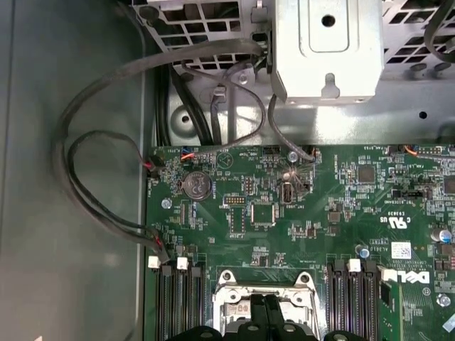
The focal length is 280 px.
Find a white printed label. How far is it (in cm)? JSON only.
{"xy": [402, 251], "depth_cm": 19.5}
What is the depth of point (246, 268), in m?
0.205
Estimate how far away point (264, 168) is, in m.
0.209
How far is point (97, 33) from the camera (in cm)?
15.6
